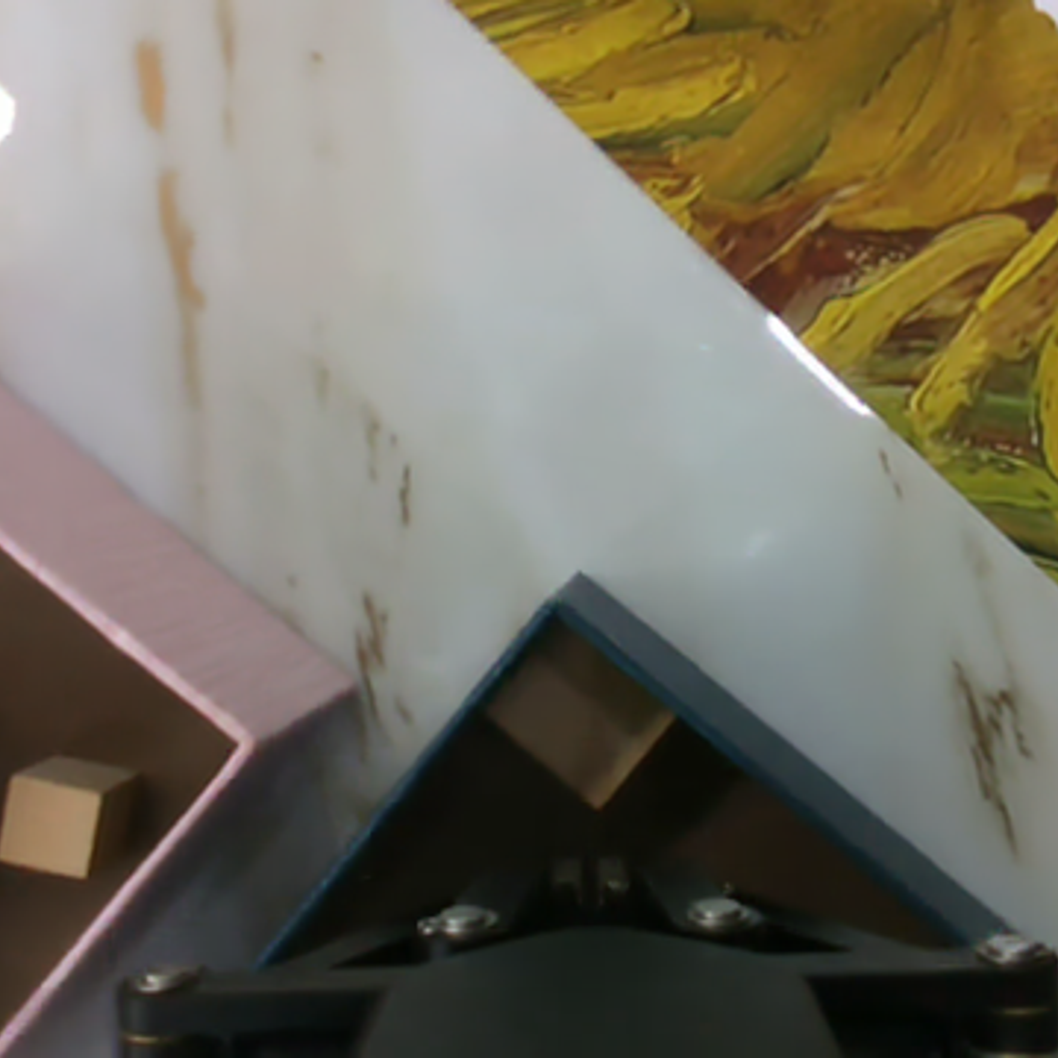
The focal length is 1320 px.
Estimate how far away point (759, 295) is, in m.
0.292
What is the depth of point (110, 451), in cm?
29.8
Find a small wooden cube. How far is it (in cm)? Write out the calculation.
Location: (72, 794)
Opposite edges: (7, 806), (129, 828)
Size in the image = sqrt((129 - 7)^2 + (828 - 806)^2) = 124 px
Physical size ≈ 2.5 cm
Distance from the camera = focal length * physical size / size in the image = 1320 * 2.5 / 124 = 26.6 cm
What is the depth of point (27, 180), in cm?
29.7
